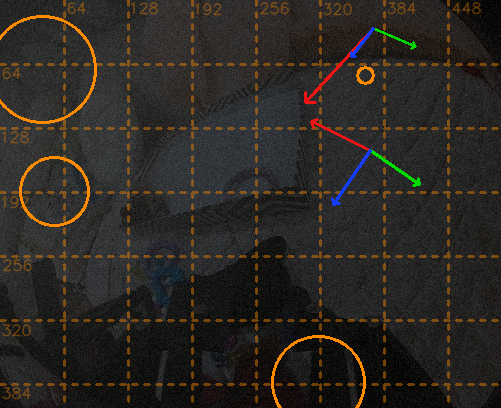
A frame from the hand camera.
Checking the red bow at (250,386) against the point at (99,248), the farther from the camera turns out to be the point at (99,248).
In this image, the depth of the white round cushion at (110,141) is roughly 41.3 cm.
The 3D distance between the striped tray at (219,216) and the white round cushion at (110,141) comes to 50.3 cm.
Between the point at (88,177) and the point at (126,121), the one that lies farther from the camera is the point at (88,177).
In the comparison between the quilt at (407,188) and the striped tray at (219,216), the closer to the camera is the quilt.
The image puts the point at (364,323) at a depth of 6.6 cm.
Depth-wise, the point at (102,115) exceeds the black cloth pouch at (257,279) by 26.1 cm.
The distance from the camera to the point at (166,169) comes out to 35.5 cm.
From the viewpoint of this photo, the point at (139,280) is 24.8 cm away.
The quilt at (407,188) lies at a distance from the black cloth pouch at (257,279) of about 13.0 cm.
